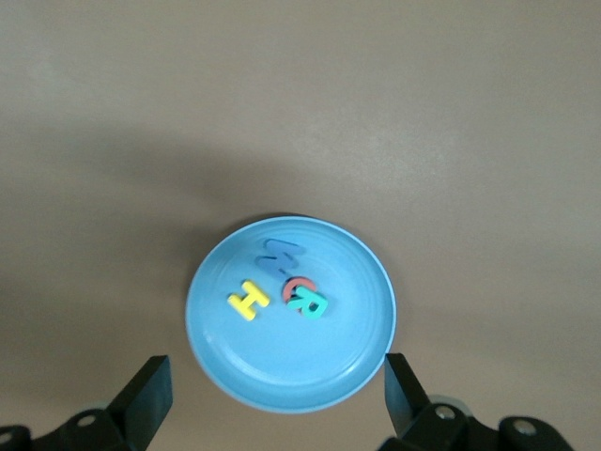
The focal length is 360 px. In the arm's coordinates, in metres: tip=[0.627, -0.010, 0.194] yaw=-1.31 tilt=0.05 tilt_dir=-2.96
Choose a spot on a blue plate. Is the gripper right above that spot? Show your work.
Blue plate: at (293, 348)
Going straight down, the gripper lands at: (290, 257)
Offset right in the picture ≈ 0.002 m
Offset up in the picture ≈ -0.095 m
Picture right, in the arm's axes = (cos(yaw), sin(yaw)) = (cos(-1.31), sin(-1.31)) = (0.258, -0.966)
Picture up, in the arm's axes = (-sin(yaw), cos(yaw)) = (0.966, 0.258)
Move = offset right × picture right + offset up × picture up = 0.002 × (0.258, -0.966) + (-0.095) × (0.966, 0.258) = (-0.091, -0.026) m
New position = tip + move = (0.627, -0.010) + (-0.091, -0.026) = (0.536, -0.036) m
Distance to move = √((-0.091)² + (-0.026)²) = 0.095 m
Lined up (within 0.02 m)? 0.095 ≥ 0.02, so no
